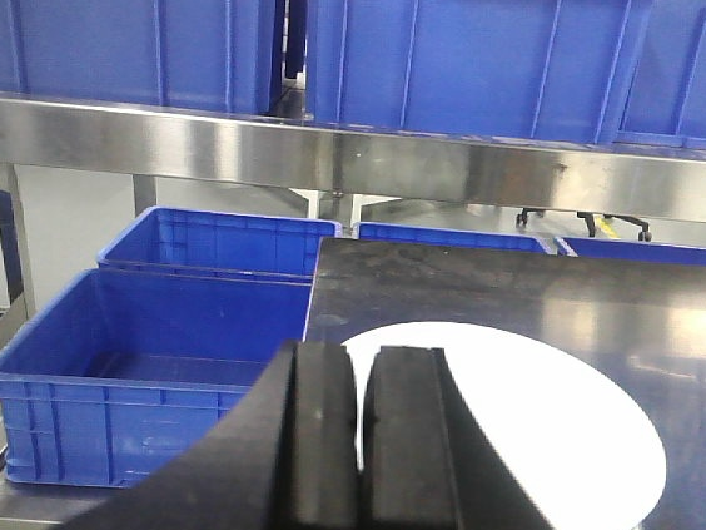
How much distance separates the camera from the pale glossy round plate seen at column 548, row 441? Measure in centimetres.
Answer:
The camera is 34.8 centimetres from the pale glossy round plate seen at column 548, row 441.
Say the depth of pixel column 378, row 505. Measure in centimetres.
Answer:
The camera is 7.6 centimetres from pixel column 378, row 505.
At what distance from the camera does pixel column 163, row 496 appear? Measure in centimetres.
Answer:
Roughly 6.8 centimetres from the viewpoint.
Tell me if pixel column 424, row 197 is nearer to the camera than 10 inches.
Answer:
no
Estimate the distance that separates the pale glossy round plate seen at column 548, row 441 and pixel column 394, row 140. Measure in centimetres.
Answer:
Straight line: 32.4 centimetres.
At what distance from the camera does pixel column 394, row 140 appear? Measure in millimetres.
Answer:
It's about 581 millimetres away.
